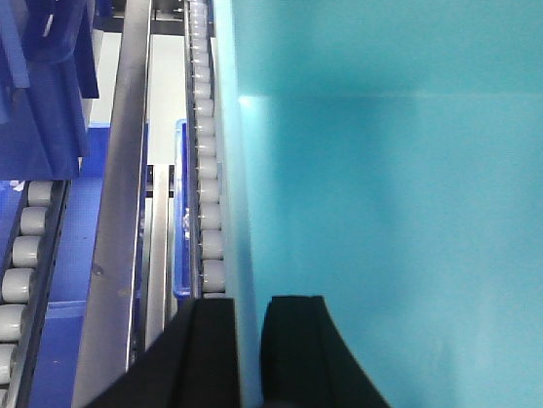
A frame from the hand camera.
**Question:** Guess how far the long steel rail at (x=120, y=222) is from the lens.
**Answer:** roughly 44 centimetres

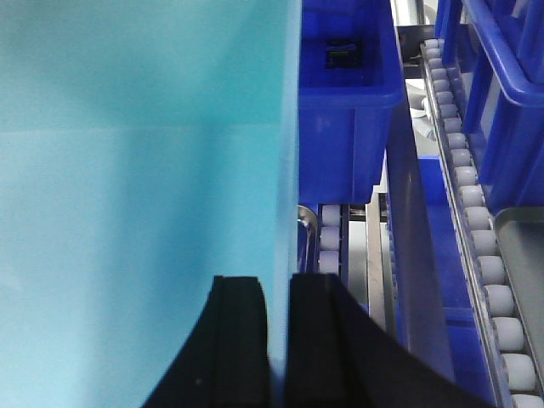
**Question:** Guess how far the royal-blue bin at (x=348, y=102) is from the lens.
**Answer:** roughly 39 centimetres

